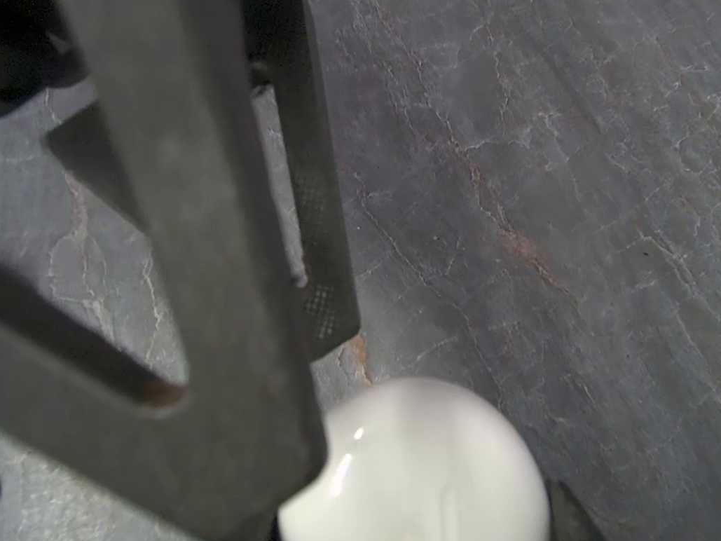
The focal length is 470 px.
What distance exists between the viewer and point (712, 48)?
12.01 inches

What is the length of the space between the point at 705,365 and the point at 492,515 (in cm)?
21.3

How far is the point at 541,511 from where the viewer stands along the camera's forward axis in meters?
0.084

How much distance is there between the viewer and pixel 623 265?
24.2cm

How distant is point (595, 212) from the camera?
25.2 cm

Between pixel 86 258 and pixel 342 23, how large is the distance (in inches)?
7.35

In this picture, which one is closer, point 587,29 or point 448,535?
point 448,535

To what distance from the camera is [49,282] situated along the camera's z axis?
221 mm

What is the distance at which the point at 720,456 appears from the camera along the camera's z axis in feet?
0.692

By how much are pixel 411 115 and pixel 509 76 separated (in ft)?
0.235

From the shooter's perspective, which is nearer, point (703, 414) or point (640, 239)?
point (703, 414)

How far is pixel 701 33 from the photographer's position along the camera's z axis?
0.309m

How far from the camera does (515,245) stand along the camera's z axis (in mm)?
242

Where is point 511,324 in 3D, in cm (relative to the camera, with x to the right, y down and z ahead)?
(7.6, 2.4, 22.7)

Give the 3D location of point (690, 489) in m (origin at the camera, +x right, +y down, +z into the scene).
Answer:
(0.151, 0.093, 0.205)

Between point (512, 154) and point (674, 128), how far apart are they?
11.4 centimetres
